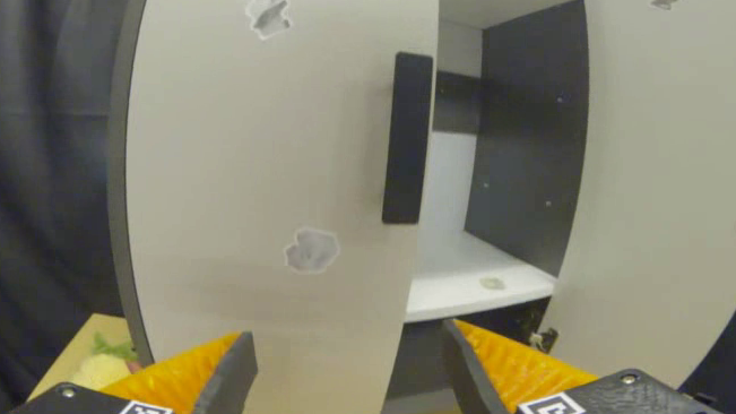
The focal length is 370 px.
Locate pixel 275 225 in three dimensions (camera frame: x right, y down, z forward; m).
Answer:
(-0.075, 0.019, 0.288)

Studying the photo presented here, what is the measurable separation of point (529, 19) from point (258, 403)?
2.324 feet

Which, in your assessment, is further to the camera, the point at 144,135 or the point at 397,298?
the point at 397,298

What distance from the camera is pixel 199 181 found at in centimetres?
25.8

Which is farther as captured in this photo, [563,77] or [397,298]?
[563,77]

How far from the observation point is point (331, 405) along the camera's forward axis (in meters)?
0.371

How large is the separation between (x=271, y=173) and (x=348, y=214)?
0.075m

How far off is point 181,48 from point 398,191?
21.2 cm

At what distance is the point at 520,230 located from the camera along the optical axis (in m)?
0.542

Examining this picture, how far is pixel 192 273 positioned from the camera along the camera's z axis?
0.277 m

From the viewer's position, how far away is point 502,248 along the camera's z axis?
585 mm

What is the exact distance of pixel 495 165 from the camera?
1.951 ft

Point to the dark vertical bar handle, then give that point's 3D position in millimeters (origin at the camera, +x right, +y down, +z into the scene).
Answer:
(407, 138), at (30, -57, 263)

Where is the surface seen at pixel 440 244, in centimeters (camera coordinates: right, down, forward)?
(12.3, 7.5, 60.6)

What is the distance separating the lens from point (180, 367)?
0.110m

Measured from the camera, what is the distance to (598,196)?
1.244ft

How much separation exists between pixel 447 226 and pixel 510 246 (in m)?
0.149

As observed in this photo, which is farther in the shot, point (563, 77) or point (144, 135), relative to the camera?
point (563, 77)
